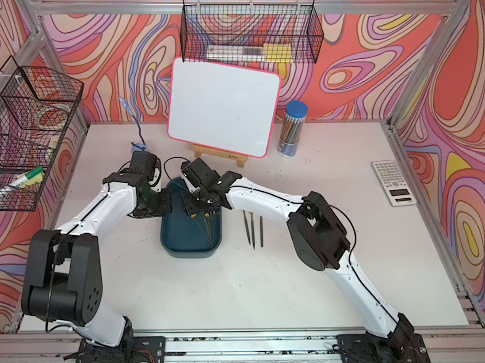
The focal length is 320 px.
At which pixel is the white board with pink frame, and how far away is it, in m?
(237, 114), 1.020 m
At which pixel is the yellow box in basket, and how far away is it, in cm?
(272, 56), 84.4 cm
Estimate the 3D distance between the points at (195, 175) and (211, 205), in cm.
9.1
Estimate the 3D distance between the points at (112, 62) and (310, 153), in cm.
73.6
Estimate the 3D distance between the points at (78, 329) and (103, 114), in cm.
86.1
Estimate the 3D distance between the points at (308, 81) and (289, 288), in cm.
68.2
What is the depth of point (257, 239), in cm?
93.0
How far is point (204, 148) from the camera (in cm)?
108.2
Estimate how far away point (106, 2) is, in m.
0.911
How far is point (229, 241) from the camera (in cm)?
93.5
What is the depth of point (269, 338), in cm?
78.5
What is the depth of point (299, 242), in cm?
59.9
